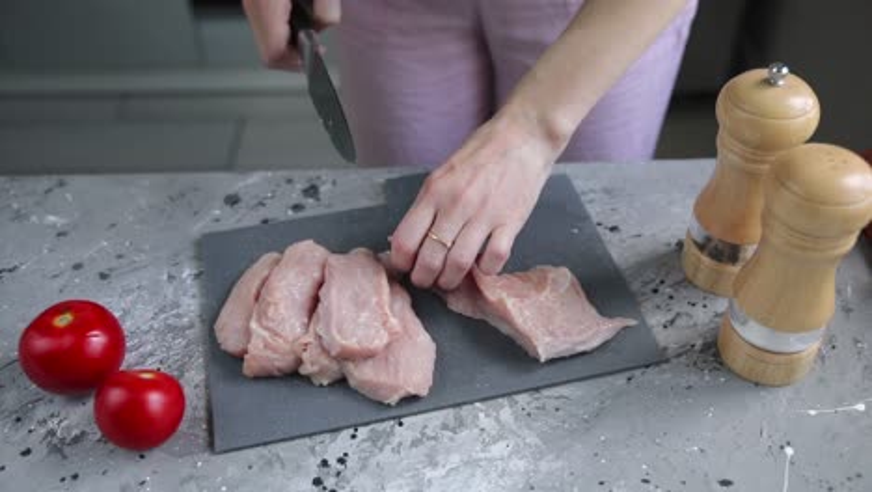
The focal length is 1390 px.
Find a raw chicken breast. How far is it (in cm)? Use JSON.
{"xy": [537, 310], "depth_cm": 93.4}
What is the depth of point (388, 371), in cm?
89.7
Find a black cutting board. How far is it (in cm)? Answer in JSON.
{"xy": [453, 332], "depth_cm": 94.3}
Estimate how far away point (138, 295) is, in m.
0.975
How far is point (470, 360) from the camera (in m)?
0.922
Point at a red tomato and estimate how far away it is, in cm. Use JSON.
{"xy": [71, 347], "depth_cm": 87.7}
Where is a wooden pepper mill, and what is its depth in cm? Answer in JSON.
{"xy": [742, 170], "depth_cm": 89.9}
